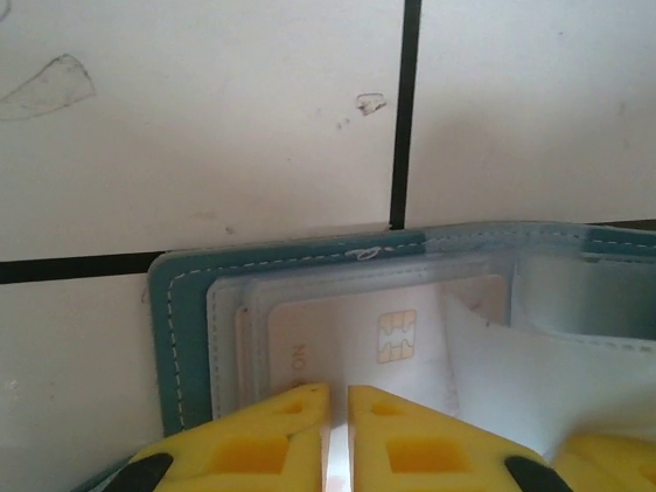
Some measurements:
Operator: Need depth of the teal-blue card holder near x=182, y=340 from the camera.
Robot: 3.5 in
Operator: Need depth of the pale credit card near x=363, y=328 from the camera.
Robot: 3.9 in
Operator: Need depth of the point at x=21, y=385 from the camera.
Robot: 3.3 in
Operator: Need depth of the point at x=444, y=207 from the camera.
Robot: 4.2 in
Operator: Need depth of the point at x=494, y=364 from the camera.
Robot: 4.1 in
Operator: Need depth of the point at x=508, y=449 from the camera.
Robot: 2.6 in
